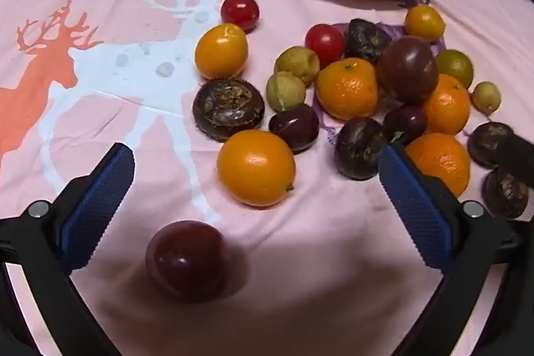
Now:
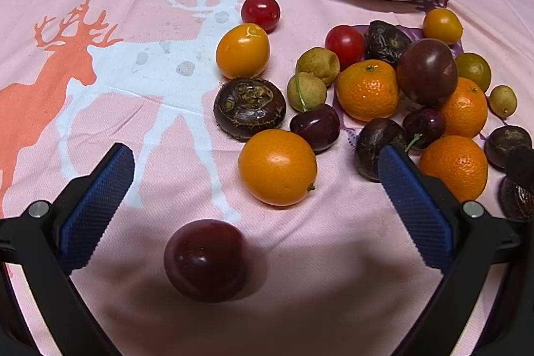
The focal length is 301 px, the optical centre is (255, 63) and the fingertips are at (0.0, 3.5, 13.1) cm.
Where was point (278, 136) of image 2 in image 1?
[256, 136]
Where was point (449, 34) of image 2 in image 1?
[431, 31]
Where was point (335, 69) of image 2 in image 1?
[315, 68]
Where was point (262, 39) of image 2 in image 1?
[241, 39]
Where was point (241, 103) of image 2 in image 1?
[219, 104]
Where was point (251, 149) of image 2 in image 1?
[228, 150]
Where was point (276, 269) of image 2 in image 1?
[257, 270]
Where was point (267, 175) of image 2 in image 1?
[245, 175]
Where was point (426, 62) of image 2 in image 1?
[406, 59]
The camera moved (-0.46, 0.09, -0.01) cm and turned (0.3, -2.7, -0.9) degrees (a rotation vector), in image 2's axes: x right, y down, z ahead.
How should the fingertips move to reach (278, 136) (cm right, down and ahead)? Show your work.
Same point in image 1: (256, 136)
Lens distortion: small
Corrected for the turn = (256, 136) rotated by (-0.3, 2.7, 0.9) degrees = (269, 138)
Disparity in x = 269 − 278 = -9 px, too small to triangulate
Depth ≈ 13.9 cm
Right of the camera = (x − centre x) × depth ÷ focal length = (278 − 255) × 13.9 ÷ 301 = 1.1 cm
Down from the camera = (y − centre y) × depth ÷ focal length = (136 − 63) × 13.9 ÷ 301 = 3.4 cm
Offset = (right, down, depth) − fingertips = (1.1, 3.4, 13.9) − (0.0, 3.5, 13.1) = (1.1, -0.1, 0.8) cm
Between the fingers? maybe
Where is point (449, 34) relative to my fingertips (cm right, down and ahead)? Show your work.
Same point in image 1: (431, 31)
Lens distortion: too large to triangulate
Depth ≈ 23.4 cm
Right of the camera ≈ 17.9 cm
Down from the camera ≈ -2.6 cm
Offset = (right, down, depth) − fingertips = (17.9, -2.6, 23.4) − (0.0, 3.5, 13.1) = (17.9, -6.1, 10.3) cm
Between the fingers? no
